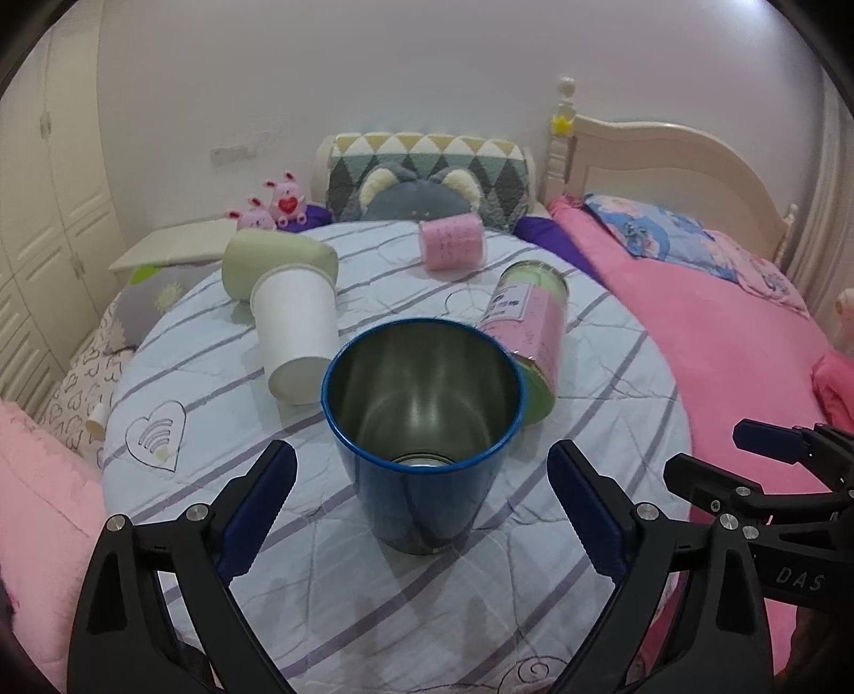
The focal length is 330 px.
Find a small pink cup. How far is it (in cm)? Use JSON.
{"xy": [452, 245], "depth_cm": 34.0}
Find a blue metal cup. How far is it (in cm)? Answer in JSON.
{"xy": [424, 426], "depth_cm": 15.0}
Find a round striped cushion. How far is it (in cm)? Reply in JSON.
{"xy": [373, 597], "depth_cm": 13.1}
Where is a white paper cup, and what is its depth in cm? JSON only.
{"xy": [297, 336], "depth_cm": 19.8}
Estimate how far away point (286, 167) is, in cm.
108.7
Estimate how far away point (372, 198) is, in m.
0.888
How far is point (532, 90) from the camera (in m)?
0.839
